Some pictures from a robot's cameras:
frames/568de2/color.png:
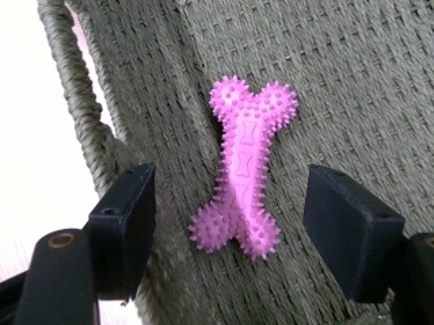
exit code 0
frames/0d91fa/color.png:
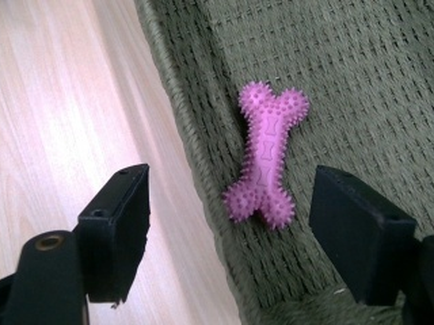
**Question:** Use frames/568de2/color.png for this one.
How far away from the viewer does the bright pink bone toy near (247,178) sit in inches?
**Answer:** 7.4 in.

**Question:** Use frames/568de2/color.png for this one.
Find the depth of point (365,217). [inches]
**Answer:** 2.8 in.

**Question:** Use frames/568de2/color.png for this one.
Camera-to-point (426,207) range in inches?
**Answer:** 8.1 in.

